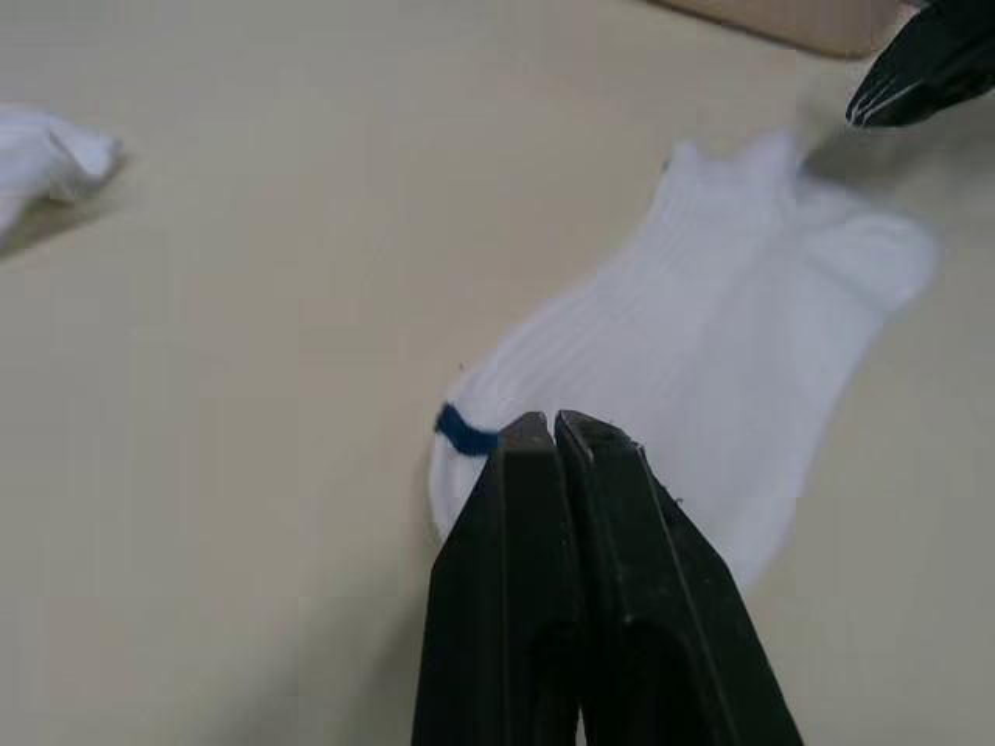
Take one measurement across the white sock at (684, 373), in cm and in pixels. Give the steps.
Real size: about 7.9 cm
Endpoints: (554, 301), (816, 447)
Size in the image = sqrt((816 - 554)^2 + (447 - 301)^2) = 300 px
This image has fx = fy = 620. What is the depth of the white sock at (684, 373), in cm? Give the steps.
Depth = focal length * real size / size in the image = 620 * 7.9 / 300 = 16.3 cm
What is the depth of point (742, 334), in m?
0.173
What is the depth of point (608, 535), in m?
0.064
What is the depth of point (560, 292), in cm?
19.0
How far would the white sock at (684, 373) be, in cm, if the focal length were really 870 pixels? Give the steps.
Depth = focal length * real size / size in the image = 870 * 7.9 / 300 = 22.9 cm
